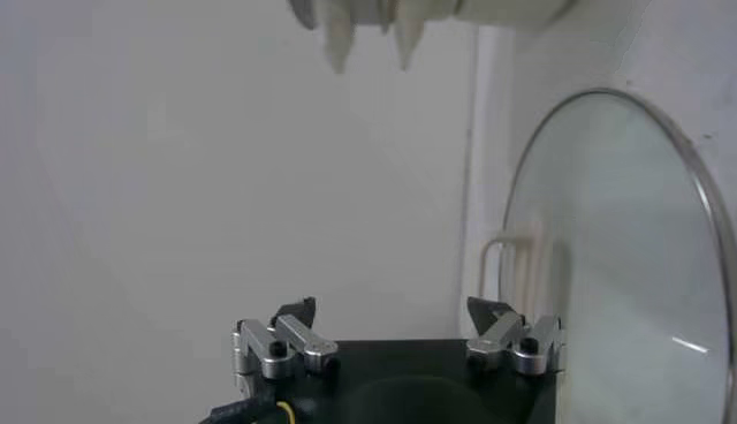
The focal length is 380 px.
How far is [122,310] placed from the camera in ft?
2.28

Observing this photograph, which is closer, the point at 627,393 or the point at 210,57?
the point at 627,393

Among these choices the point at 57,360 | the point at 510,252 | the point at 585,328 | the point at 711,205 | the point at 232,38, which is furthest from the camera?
the point at 57,360

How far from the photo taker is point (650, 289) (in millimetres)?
201

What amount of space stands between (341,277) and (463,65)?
1.360 feet

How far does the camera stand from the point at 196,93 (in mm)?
640

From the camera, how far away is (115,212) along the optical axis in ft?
2.20

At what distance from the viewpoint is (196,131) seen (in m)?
0.65

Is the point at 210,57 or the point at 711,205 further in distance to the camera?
the point at 210,57

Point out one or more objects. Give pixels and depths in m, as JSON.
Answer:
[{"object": "cover", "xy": [621, 265], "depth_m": 0.225}]

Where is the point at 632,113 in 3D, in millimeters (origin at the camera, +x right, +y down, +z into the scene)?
(154, -60, 221)

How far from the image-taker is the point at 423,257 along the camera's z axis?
66.5cm

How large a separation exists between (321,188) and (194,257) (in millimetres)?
265

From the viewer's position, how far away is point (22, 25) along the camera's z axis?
24.87 inches

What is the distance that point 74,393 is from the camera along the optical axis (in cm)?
71.9

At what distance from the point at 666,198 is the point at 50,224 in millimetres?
881

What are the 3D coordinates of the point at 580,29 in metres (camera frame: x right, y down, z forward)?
(0.158, -0.140, 0.283)

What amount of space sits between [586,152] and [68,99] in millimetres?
792
